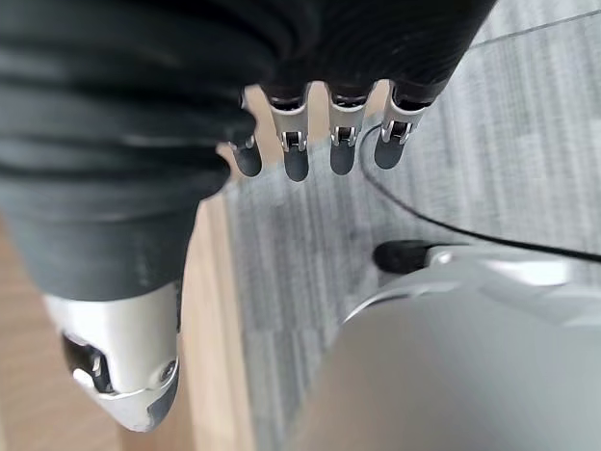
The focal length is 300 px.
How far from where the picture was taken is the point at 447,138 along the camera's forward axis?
0.566 metres

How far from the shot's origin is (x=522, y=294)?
0.597 ft

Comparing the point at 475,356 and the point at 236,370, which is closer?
the point at 475,356

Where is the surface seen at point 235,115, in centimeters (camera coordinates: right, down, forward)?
(-1.3, -2.2, 6.1)

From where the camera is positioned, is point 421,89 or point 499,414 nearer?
point 499,414

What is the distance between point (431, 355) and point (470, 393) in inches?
0.71

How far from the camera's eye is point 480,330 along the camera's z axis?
0.392ft

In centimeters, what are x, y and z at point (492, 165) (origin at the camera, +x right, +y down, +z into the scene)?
(32.4, -10.1, 54.0)

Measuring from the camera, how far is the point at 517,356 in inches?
4.17

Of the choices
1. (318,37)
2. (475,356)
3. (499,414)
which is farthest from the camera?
(475,356)

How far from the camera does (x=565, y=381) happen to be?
0.096m

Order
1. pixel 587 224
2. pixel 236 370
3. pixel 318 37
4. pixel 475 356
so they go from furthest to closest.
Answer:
pixel 236 370 > pixel 587 224 > pixel 475 356 > pixel 318 37

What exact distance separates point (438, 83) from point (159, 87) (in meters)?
0.091

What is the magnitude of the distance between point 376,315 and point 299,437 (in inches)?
2.38

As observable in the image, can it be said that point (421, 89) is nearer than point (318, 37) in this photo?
No

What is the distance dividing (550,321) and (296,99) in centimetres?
13.3

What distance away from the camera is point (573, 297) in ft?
0.557

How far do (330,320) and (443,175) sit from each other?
1.139ft

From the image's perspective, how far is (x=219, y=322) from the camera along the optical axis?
0.639 m

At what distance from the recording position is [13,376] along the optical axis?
0.323m

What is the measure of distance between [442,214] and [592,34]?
35.4cm

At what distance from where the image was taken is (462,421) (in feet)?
0.285

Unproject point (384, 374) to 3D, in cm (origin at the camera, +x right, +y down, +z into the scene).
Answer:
(3.0, 5.3, 10.8)
